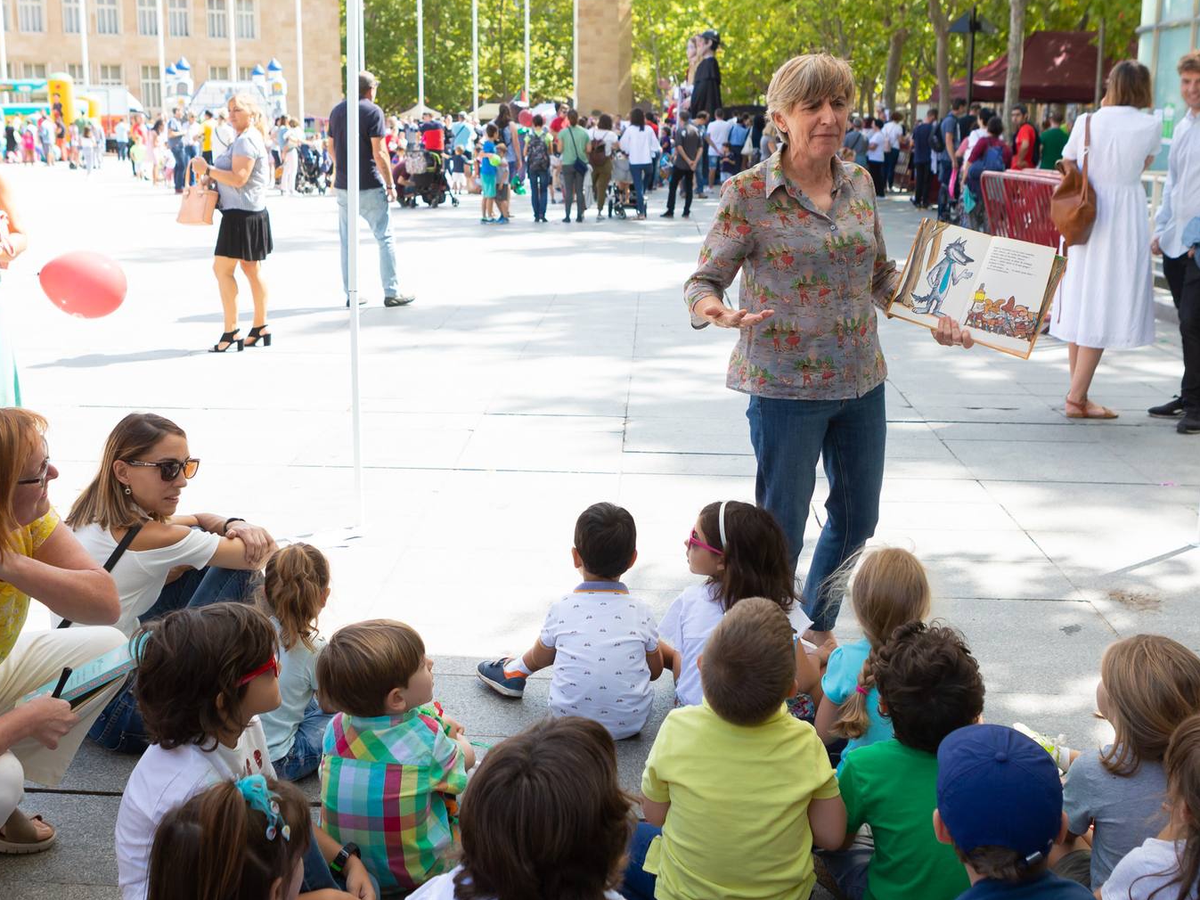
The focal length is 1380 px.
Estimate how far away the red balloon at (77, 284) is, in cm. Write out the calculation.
Edges: (40, 284), (127, 284)
Physical size ≈ 36.8 cm
Size in pixels = 127 − 40 = 87 px
Distance from the camera = focal length × physical size / size in pixels = 1380 × 36.8 / 87 = 583.7 cm
